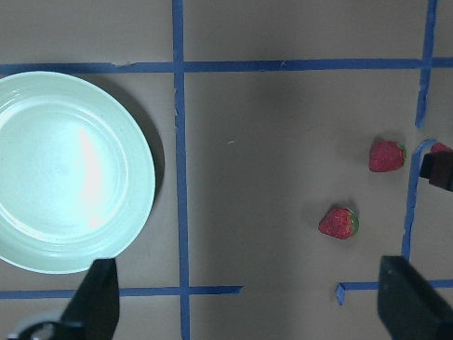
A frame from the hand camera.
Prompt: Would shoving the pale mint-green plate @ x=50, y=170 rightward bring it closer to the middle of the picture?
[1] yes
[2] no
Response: 1

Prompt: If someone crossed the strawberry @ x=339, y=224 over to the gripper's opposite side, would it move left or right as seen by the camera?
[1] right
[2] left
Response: 2

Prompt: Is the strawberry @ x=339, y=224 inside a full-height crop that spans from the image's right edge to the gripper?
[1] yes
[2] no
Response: 1

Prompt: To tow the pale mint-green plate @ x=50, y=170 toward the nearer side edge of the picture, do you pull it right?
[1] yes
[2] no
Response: 2

